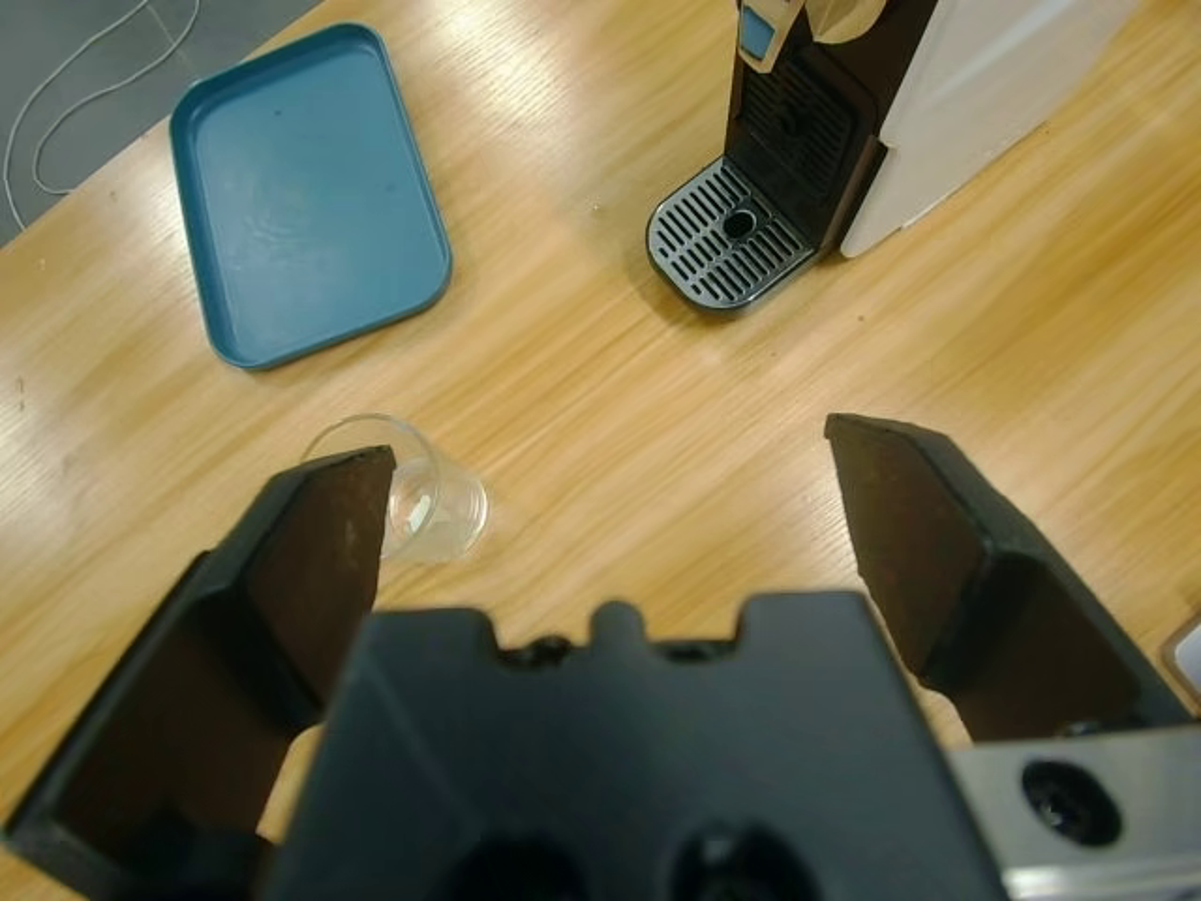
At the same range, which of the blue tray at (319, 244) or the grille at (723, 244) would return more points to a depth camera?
the blue tray
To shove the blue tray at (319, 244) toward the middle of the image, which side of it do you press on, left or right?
left
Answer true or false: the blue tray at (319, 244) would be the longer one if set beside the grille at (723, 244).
true
